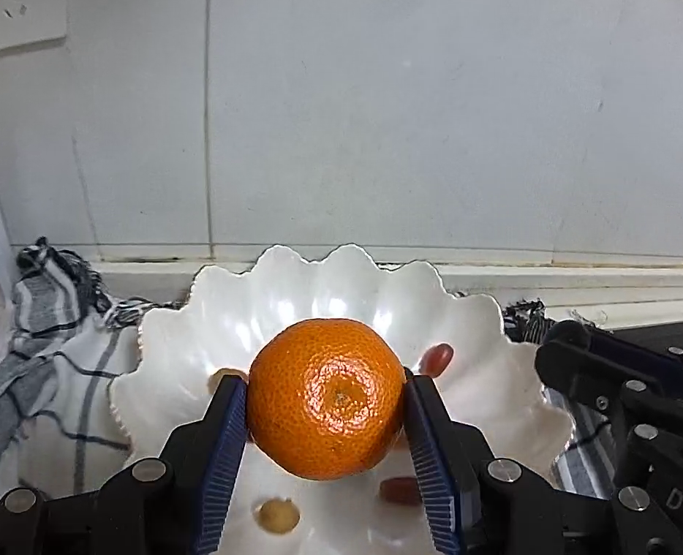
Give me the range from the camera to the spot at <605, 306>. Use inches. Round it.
18 in
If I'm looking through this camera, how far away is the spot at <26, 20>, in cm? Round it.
22 cm
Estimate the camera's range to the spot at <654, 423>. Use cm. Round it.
10 cm
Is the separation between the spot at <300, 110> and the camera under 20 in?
yes
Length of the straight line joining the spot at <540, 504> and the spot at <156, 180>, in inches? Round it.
13 in
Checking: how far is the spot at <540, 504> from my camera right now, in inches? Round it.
3 in
